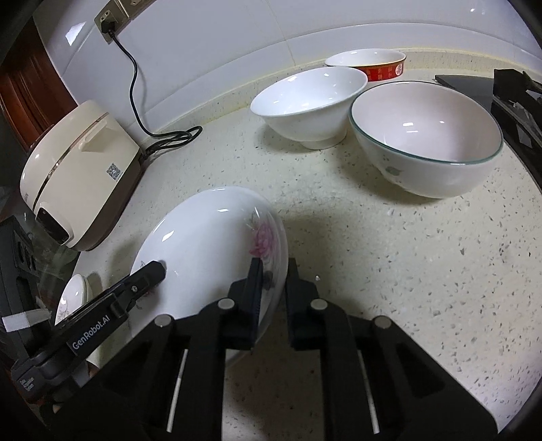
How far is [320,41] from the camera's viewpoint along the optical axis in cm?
25.8

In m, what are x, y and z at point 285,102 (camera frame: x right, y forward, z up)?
(0.013, 0.204, 0.120)

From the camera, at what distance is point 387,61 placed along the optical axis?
0.193 m

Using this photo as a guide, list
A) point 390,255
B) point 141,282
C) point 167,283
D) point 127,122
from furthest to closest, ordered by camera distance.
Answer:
point 127,122
point 167,283
point 141,282
point 390,255

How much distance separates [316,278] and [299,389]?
69 millimetres

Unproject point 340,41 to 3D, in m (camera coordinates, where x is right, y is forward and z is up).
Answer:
(0.114, 0.251, 0.292)

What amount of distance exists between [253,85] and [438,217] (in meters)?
0.355

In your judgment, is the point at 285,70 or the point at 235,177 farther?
the point at 285,70

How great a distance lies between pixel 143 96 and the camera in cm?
34.2

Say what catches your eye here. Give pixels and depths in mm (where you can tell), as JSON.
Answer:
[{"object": "green-rimmed bowl", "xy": [427, 136], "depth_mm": 137}, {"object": "white bowl", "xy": [312, 102], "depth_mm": 207}, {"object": "black stove", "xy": [518, 99]}, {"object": "red bowl", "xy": [372, 63]}]

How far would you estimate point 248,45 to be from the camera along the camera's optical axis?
27.5 centimetres

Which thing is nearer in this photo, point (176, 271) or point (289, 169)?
point (176, 271)

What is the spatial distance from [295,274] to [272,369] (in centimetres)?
6.0

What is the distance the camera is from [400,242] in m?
0.112

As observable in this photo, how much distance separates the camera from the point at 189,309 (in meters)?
0.141

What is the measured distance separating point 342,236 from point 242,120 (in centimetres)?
26.9

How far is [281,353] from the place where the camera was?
9.9cm

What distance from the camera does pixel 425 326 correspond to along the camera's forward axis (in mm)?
76
